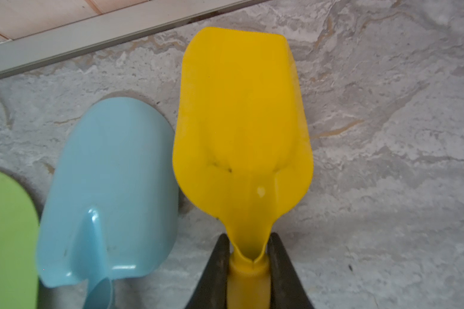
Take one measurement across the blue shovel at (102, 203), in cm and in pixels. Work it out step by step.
Real size ≈ 6.6 cm
Endpoints: (50, 188), (176, 225)
Size in pixels = √((176 - 50)² + (225 - 188)²) = 131 px
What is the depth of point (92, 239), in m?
0.089
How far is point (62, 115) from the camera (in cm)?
12.1
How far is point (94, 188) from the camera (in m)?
0.095
